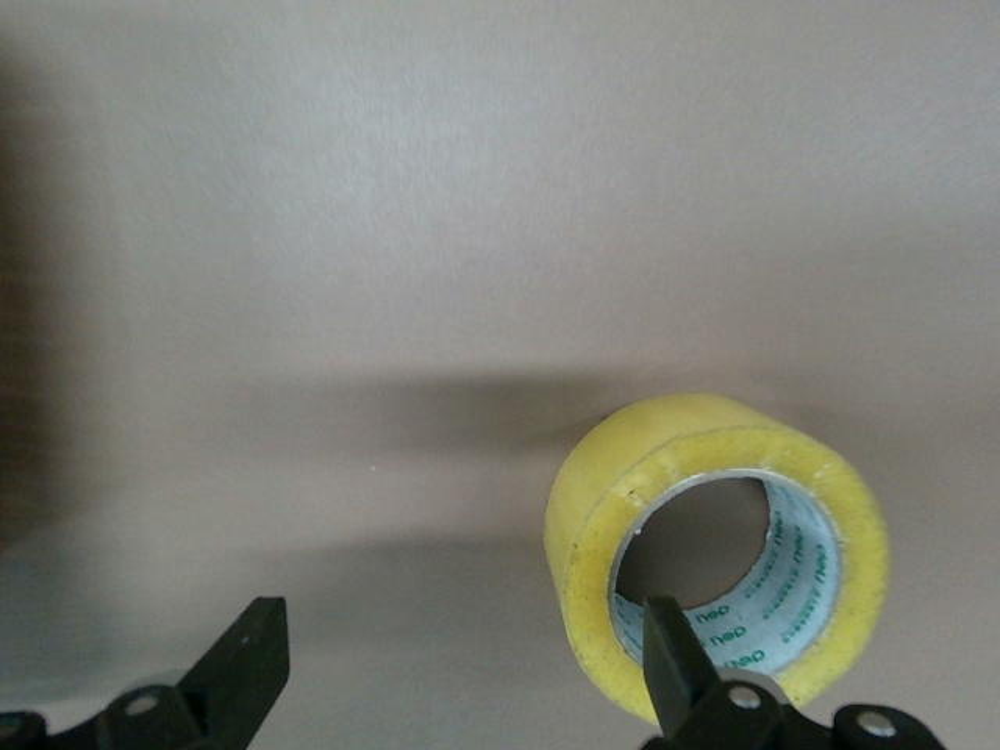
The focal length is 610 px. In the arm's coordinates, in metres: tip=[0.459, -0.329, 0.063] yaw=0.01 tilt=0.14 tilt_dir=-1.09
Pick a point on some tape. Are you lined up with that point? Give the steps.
Tape: pixel (797, 621)
Going straight down, the gripper lands at: (466, 506)
Offset right in the image ≈ 0.114 m
Offset up in the image ≈ -0.033 m
Image right, in the arm's axes = (cos(yaw), sin(yaw)) = (cos(0.01), sin(0.01)) = (1.000, 0.010)
Image up, in the arm's axes = (-sin(yaw), cos(yaw)) = (-0.010, 1.000)
Move = offset right × image right + offset up × image up = 0.114 × (1.000, 0.010) + (-0.033) × (-0.010, 1.000) = (0.114, -0.032) m
Target = tip + move = (0.459, -0.329) + (0.114, -0.032) = (0.573, -0.361) m
Distance to move = √(0.114² + (-0.032)²) = 0.118 m
Lined up (within 0.02 m)? 0.118 ≥ 0.02, so no
